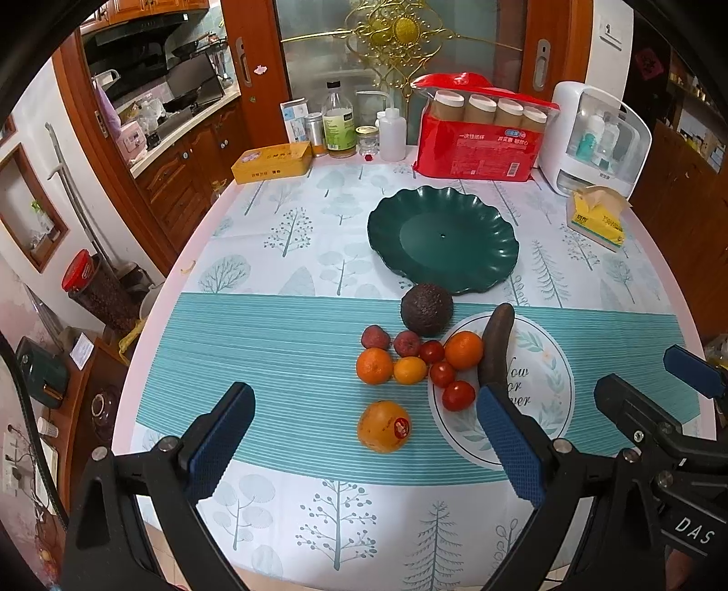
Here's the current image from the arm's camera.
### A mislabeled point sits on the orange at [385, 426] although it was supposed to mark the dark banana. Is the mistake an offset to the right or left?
left

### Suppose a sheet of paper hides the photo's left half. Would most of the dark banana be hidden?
no

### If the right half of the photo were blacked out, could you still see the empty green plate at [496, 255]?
no

